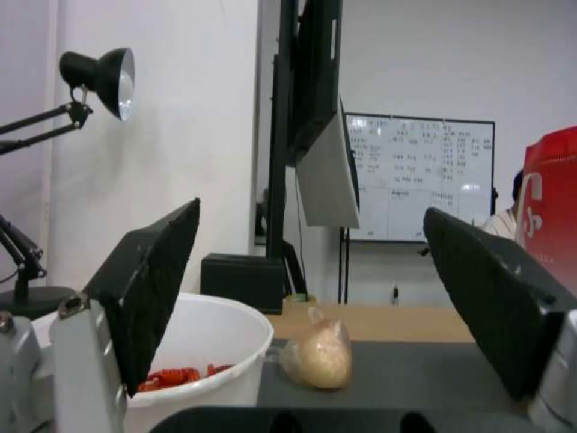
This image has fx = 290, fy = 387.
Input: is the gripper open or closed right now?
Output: Open, jaws wide apart
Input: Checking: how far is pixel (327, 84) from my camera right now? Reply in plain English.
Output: Roughly 838 mm from the viewpoint.
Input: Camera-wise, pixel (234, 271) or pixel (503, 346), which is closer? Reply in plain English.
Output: Pretty sure it's pixel (503, 346).
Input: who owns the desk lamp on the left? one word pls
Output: Unknown
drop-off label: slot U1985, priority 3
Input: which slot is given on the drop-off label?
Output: The drop-off label gives slot U1985.
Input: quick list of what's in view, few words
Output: Gripper jaws, white bowl with red items, bagged round item, black lamp, monitor, whiteboard, red package
